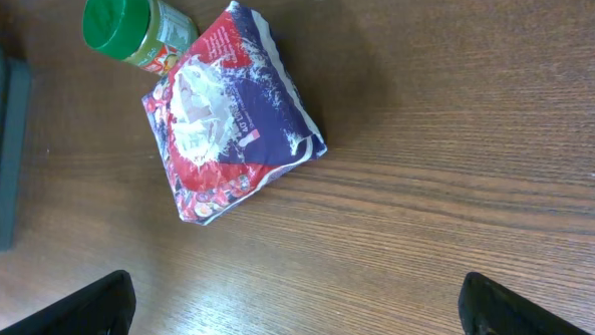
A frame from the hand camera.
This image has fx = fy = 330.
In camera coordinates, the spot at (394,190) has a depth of 23 centimetres.
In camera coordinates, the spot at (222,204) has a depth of 24 centimetres.
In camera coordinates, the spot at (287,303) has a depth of 26 centimetres.
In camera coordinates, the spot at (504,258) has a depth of 19 centimetres.
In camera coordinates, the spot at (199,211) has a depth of 25 centimetres.
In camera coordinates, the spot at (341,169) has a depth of 25 centimetres.
